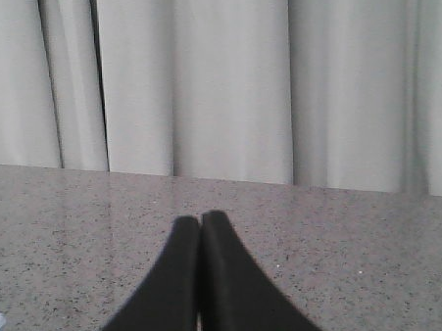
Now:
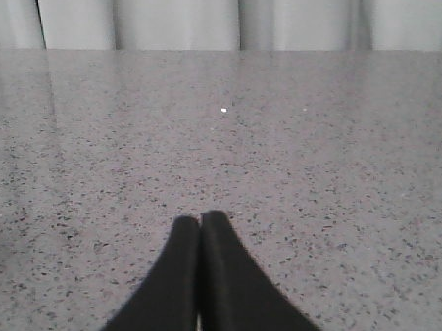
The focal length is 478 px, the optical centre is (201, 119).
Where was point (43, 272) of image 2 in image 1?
out of view
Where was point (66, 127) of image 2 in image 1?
[125, 275]
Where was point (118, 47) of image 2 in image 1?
[175, 174]
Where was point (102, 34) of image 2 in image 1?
[162, 162]
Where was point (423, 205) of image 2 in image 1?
out of view
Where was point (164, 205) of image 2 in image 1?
out of view
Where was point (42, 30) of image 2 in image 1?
[107, 154]
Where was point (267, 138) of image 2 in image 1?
[321, 308]
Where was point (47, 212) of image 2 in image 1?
out of view
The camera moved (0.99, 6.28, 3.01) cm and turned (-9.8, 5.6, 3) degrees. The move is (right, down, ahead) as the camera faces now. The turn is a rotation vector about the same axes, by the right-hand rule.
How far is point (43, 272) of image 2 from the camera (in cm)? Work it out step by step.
Match in image 1: out of view, so can't triangulate
Depth by eye ≈ 24.4 cm
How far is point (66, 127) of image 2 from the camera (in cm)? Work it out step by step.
Match in image 1: (125, 275)
Lens distortion: small
Corrected for the turn = (125, 275) rotated by (9.8, -5.6, -3) degrees = (86, 195)
Disparity in y = 195 - 127 = 68 px
Pixels from centre = 195 - 119 = 76 px
Depth = (focal length · move down - pixels from centre · move ahead) / disparity = (478 · 6.28 - 76 · 3.01) / 68 = (3001.84 - 228.76) / 68 = 2773.08 / 68 = 40.8 cm
